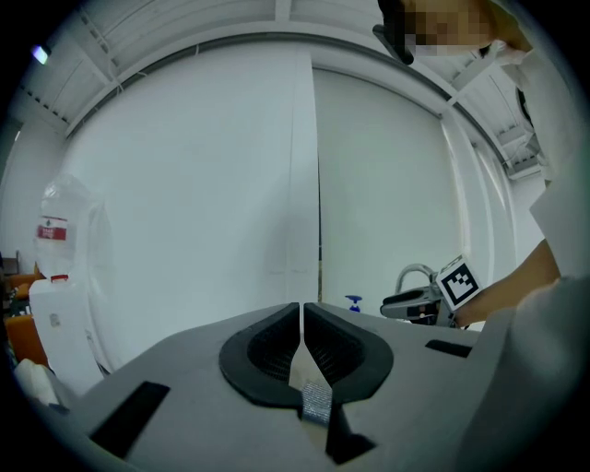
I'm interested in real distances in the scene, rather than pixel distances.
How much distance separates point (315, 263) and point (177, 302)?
19.38 inches

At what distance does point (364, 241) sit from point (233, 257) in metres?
0.501

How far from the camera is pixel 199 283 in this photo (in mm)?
377

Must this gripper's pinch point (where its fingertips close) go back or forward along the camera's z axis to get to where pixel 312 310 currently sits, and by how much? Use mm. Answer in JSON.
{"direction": "back", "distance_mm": 20}

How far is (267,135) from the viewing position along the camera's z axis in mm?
447

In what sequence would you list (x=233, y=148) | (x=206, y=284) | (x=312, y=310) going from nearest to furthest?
(x=312, y=310), (x=206, y=284), (x=233, y=148)

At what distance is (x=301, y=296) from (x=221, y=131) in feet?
2.213

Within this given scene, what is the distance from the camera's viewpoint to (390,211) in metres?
0.574

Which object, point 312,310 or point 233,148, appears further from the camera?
point 233,148

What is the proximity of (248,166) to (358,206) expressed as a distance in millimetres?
459

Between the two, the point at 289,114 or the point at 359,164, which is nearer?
the point at 289,114

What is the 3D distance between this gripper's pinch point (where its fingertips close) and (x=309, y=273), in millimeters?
314

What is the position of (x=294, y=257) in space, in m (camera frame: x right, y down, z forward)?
(-0.010, 0.067, 0.416)

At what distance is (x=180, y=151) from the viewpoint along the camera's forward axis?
0.408 m

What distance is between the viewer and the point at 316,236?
0.430m

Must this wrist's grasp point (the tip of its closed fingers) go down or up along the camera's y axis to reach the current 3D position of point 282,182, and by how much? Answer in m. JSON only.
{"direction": "up", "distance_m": 0.225}

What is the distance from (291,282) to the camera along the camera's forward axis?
408 millimetres

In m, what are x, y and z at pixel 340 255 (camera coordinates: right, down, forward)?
(0.175, 0.083, 0.552)

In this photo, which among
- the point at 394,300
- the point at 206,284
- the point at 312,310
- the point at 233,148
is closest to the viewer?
the point at 312,310

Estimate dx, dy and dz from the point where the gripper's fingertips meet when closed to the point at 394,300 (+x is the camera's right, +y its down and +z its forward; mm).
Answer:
(195, 85, 134)

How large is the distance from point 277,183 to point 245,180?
0.108 m

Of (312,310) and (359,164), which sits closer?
(312,310)

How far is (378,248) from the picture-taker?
0.552 metres

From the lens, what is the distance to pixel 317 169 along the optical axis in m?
0.453

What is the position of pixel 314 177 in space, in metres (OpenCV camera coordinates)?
(0.058, -0.197, 0.449)

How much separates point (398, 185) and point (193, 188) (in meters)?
0.899

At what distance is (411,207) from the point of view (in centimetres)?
58.4
